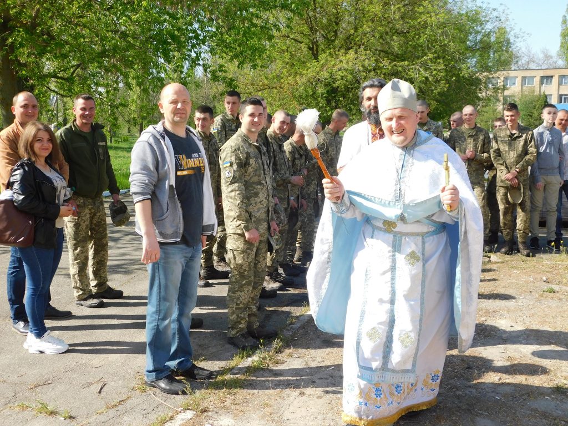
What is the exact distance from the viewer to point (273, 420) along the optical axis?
3.56m

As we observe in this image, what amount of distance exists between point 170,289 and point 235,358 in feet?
3.40

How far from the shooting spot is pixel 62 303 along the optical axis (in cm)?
605

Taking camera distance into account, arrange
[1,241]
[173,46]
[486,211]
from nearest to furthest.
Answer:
[1,241] < [486,211] < [173,46]

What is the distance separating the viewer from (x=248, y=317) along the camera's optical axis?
4.98m

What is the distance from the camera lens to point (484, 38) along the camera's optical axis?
26109mm

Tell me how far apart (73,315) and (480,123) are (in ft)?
166

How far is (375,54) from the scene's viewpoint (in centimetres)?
1947

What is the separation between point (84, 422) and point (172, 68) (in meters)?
10.5

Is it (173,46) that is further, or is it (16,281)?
(173,46)

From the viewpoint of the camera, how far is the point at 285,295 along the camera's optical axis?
6512 mm

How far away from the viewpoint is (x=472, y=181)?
350 inches

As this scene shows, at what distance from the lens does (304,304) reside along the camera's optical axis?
6070mm

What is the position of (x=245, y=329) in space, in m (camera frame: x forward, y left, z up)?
(4.89, 0.36, -1.10)

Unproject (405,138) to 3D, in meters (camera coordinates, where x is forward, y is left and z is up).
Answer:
(3.46, -0.81, 0.50)

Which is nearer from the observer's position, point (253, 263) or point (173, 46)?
point (253, 263)

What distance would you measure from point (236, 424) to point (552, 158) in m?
7.63

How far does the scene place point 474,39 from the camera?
26.1 m

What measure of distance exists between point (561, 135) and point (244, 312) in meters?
6.93

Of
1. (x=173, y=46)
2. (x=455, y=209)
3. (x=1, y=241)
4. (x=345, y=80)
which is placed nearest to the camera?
(x=455, y=209)

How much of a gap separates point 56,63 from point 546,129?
10333mm

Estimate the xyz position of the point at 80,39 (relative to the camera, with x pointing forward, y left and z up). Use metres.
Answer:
(10.62, 4.16, 3.53)

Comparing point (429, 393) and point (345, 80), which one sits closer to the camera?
point (429, 393)
